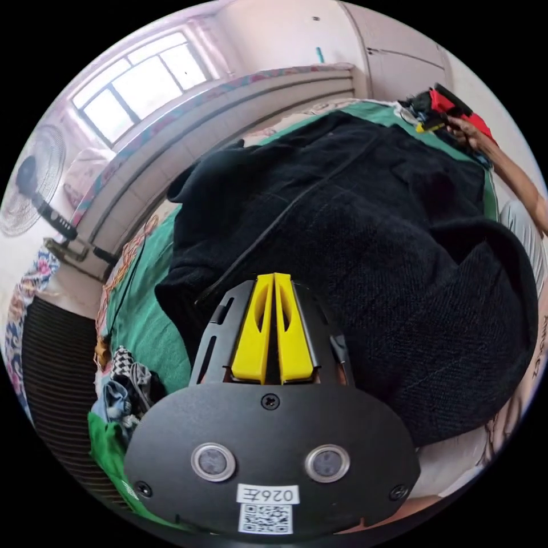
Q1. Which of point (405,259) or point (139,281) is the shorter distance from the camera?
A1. point (405,259)

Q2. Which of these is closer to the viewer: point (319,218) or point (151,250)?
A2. point (319,218)

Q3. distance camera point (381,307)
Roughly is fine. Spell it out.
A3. sixteen centimetres

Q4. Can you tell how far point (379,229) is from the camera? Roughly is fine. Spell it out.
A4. nineteen centimetres

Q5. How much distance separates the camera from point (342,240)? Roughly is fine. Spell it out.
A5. twenty centimetres

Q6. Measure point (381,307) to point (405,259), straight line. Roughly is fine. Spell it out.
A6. seven centimetres

